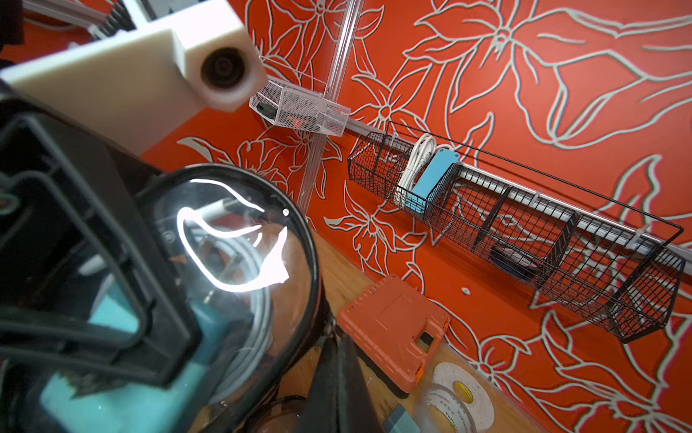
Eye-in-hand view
- How far is point [580, 320] from where the picture was taken?
A) 103 centimeters
B) 48 centimeters
- B) 48 centimeters
- How far is point [360, 385] from where the picture was taken?
A) 7 centimeters
B) 13 centimeters
C) 26 centimeters
D) 50 centimeters
- A) 7 centimeters
- How far is point [395, 21] from where the picture was taken?
A) 30 centimeters
B) 67 centimeters
C) 20 centimeters
D) 45 centimeters
- B) 67 centimeters
